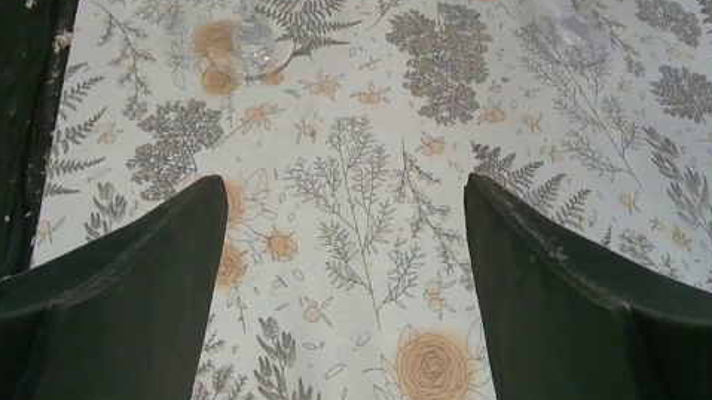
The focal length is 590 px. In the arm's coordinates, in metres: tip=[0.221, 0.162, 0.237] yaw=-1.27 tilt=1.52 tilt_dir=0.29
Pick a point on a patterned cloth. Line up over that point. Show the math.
Patterned cloth: at (344, 353)
Spot straight below the gripper: (307, 388)
Gap right in the image ≈ 0.020 m
Gap up in the image ≈ 0.020 m
Image right, in the arm's axes = (cos(yaw), sin(yaw)) = (cos(-1.27), sin(-1.27)) = (0.296, -0.955)
Image up, in the arm's axes = (-sin(yaw), cos(yaw)) = (0.955, 0.296)
Move = gap right × image right + gap up × image up = 0.020 × (0.296, -0.955) + 0.020 × (0.955, 0.296) = (0.025, -0.013) m
New position = tip + move = (0.221, 0.162) + (0.025, -0.013) = (0.246, 0.149) m
Distance to move = √(0.025² + (-0.013)²) = 0.028 m
Lined up before moving (within 0.02 m)? 0.028 ≥ 0.02, so no
